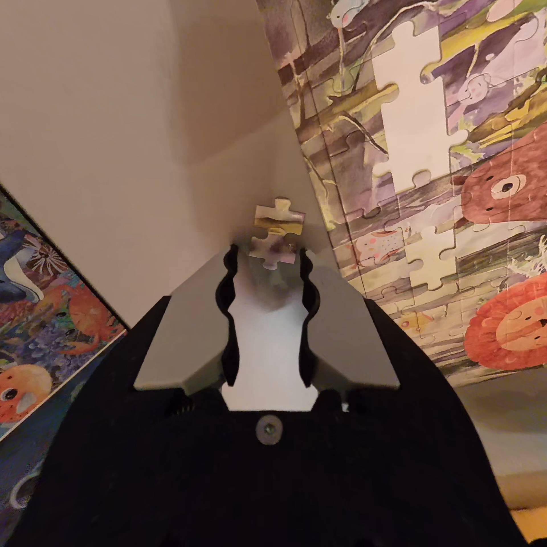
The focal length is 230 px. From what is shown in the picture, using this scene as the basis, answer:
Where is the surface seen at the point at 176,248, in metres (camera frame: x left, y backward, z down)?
(0.065, -0.154, -0.017)

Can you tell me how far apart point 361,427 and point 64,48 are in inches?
7.78

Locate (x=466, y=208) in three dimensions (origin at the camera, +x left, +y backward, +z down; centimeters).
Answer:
(-11.9, -14.1, -4.0)

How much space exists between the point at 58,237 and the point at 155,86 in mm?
113

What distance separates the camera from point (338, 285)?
0.332 ft

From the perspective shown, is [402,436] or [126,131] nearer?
[402,436]

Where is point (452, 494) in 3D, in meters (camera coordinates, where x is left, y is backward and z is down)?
(-0.032, -0.041, 0.040)

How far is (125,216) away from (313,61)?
13.6cm

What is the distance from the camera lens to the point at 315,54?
112mm

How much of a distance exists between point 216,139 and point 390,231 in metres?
0.118

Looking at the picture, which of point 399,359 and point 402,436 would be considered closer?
point 402,436

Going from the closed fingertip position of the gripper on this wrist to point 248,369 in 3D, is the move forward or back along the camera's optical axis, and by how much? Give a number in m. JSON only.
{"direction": "forward", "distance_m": 0.045}

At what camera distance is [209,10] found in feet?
0.348

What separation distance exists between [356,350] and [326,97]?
125mm

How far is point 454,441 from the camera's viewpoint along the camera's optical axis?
0.052 meters

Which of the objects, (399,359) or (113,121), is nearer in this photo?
(399,359)

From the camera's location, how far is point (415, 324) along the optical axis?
0.177m

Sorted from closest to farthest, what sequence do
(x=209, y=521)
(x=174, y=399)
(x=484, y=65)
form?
(x=209, y=521), (x=174, y=399), (x=484, y=65)

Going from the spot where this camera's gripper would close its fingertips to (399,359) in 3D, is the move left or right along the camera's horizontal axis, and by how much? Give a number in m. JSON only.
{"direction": "right", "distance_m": 0.038}

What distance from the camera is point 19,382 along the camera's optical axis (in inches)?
4.88

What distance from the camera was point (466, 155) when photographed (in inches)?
5.09

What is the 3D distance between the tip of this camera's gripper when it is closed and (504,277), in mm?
162

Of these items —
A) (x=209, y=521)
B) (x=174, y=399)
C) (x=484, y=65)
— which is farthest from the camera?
(x=484, y=65)

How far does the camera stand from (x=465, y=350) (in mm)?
187

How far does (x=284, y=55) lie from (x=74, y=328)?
0.657 feet

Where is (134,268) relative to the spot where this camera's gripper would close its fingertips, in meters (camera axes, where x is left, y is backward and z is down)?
(0.097, -0.007, 0.011)

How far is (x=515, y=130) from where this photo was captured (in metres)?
0.124
